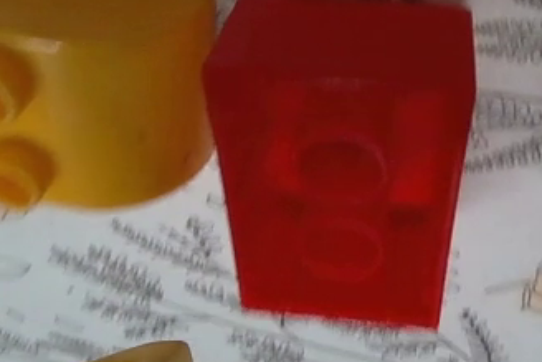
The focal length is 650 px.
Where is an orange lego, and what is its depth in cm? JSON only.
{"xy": [14, 98], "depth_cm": 8.2}
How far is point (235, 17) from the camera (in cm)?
8.3
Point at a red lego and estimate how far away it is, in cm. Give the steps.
Location: (341, 159)
Edge pixels: (215, 143), (461, 170)
Apparent span = sqrt((461 - 215)^2 + (170 - 143)^2) = 247 px
Real span: about 3.1 cm
Distance = focal length * real span / apparent span = 650 * 3.1 / 247 = 8.2 cm
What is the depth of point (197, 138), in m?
0.10
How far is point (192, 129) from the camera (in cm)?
10.1
